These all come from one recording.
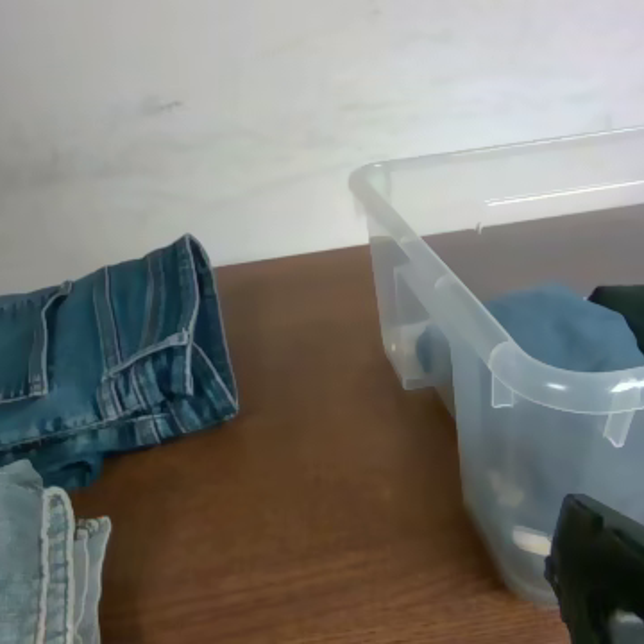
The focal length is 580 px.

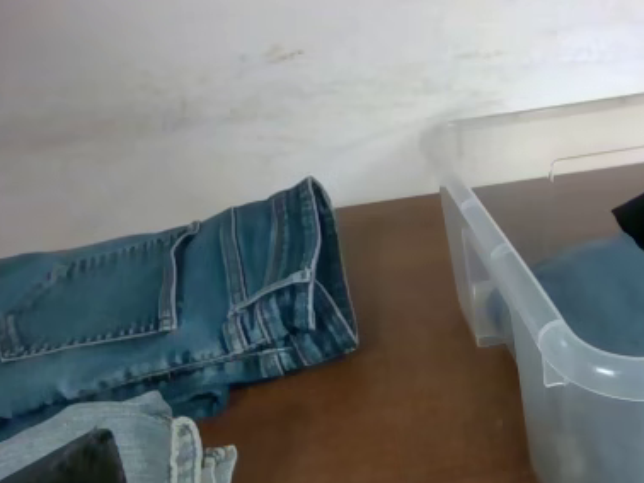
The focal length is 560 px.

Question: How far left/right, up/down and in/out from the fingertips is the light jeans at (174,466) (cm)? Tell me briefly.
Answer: Travel 9.9 cm left, 12.0 cm down and 11.1 cm forward.

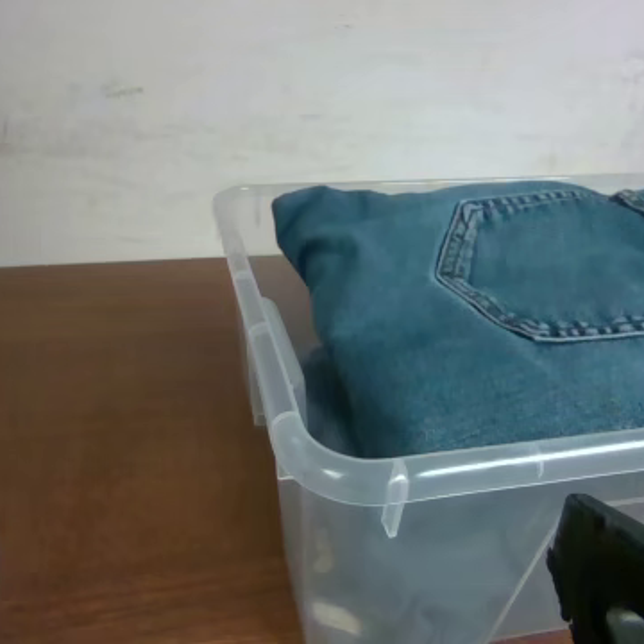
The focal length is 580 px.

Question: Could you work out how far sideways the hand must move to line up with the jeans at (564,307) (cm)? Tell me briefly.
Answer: That's 14.3 cm right.

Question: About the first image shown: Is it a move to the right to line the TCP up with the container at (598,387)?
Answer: Yes.

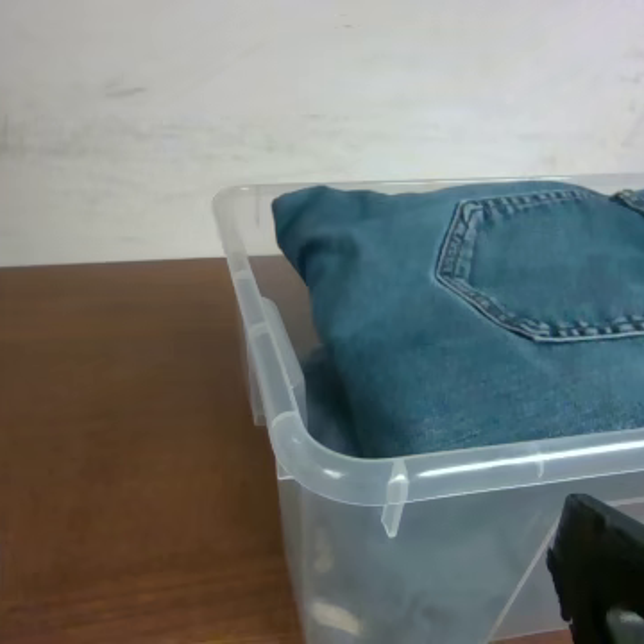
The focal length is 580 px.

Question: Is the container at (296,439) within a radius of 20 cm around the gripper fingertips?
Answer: Yes.

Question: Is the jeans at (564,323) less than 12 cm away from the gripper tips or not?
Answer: No.

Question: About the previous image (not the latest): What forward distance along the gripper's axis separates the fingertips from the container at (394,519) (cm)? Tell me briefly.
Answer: I'd say 6.1 cm.

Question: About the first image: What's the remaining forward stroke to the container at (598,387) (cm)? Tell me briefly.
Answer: I'd say 8.1 cm.

